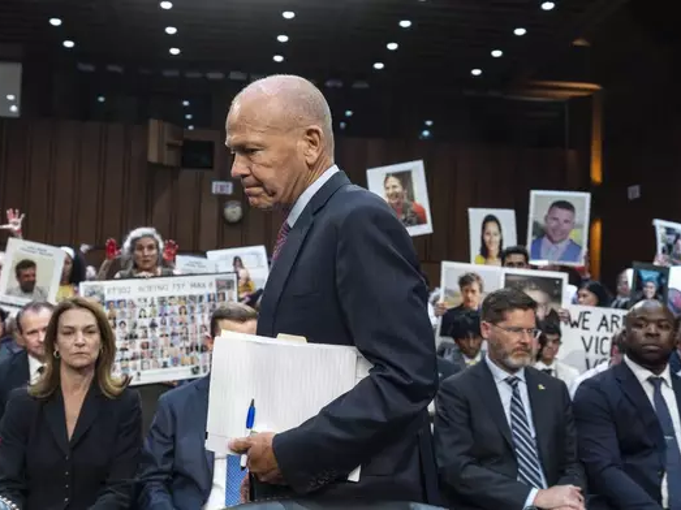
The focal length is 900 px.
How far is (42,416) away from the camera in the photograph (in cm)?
311

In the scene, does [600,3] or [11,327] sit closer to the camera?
[11,327]

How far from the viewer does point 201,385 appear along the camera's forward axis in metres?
3.36

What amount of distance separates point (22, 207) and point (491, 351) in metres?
9.60

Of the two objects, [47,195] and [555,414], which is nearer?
[555,414]

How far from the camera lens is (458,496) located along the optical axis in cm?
328

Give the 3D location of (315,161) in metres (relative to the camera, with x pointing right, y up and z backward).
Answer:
(-0.04, 0.15, -1.42)

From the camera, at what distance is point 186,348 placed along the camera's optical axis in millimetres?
4364

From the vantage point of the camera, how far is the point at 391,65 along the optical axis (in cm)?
1210

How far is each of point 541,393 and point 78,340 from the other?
69.5 inches

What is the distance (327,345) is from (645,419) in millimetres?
2616

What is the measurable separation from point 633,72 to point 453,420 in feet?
30.8

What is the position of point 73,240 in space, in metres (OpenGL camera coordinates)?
(-3.56, 0.20, -11.89)

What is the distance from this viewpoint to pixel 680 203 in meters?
10.5

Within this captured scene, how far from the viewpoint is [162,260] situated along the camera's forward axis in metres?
5.35

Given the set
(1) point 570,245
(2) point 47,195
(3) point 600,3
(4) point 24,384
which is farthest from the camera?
(2) point 47,195

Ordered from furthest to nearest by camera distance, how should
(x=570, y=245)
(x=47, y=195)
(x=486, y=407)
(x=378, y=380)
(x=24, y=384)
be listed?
1. (x=47, y=195)
2. (x=570, y=245)
3. (x=24, y=384)
4. (x=486, y=407)
5. (x=378, y=380)

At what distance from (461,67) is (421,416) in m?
11.1

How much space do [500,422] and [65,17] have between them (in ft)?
28.2

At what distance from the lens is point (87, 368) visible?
10.7ft

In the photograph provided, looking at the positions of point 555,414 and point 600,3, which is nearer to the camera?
point 555,414

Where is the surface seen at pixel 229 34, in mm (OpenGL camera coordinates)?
(-1356, 2705, -10950)

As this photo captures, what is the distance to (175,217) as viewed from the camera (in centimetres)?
1222
